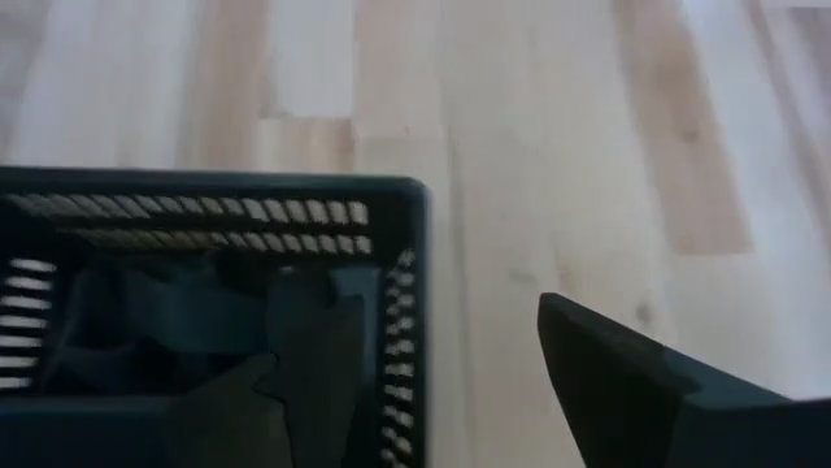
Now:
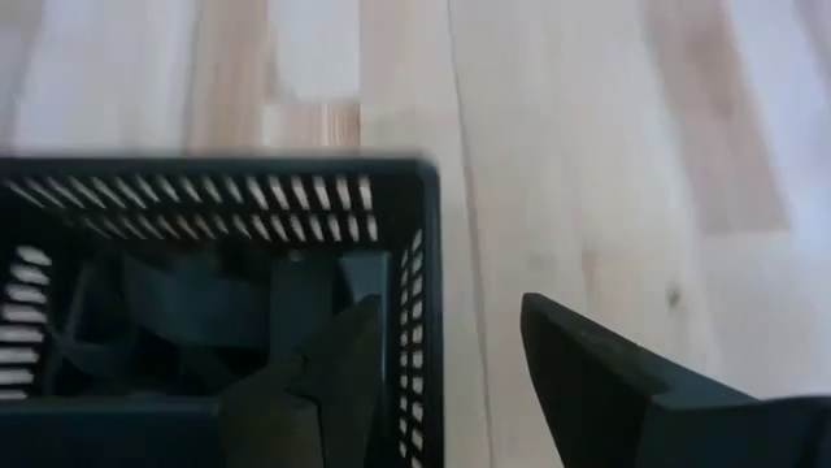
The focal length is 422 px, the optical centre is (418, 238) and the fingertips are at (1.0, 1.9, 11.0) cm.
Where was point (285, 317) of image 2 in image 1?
[279, 327]
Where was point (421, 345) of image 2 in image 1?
[410, 357]
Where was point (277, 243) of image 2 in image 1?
[271, 254]
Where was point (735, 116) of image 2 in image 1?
[702, 142]
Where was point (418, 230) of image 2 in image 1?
[407, 247]
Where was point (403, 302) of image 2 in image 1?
[390, 313]
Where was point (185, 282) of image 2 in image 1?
[182, 291]
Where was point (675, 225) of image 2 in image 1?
[646, 246]
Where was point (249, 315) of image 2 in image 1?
[245, 324]
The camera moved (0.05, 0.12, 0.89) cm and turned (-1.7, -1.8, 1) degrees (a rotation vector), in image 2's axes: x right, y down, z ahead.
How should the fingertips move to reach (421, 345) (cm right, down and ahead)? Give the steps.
Match in image 1: (410, 357)
Lens distortion: small
Without the rotation = (410, 357) rotated by (1.7, 1.8, -1) degrees = (425, 344)
Disparity in x = 425 - 421 = 4 px, too small to triangulate
Estimated depth ≈ 12.3 cm
Right of the camera = (x - centre x) · depth / focal length = (421 - 418) · 12.3 / 422 = 0.1 cm
Down from the camera = (y - centre y) · depth / focal length = (345 - 238) · 12.3 / 422 = 3.1 cm
From the fingertips = (right, down, depth) - fingertips = (0.1, 3.1, 12.3) - (1.0, 1.9, 11.0) = (-0.9, 1.2, 1.3) cm
Between the fingers? maybe
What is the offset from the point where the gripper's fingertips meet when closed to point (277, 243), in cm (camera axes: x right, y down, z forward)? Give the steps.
Match in image 1: (271, 254)
Lens distortion: small
Without the rotation = (271, 254) rotated by (1.7, 1.8, -1) degrees = (286, 244)
Disparity in x = 286 - 277 = 9 px, too small to triangulate
Estimated depth ≈ 15.6 cm
Right of the camera = (x - centre x) · depth / focal length = (277 - 418) · 15.6 / 422 = -5.2 cm
Down from the camera = (y - centre y) · depth / focal length = (243 - 238) · 15.6 / 422 = 0.2 cm
From the fingertips = (right, down, depth) - fingertips = (-5.2, 0.2, 15.6) - (1.0, 1.9, 11.0) = (-6.2, -1.7, 4.6) cm
Between the fingers? no
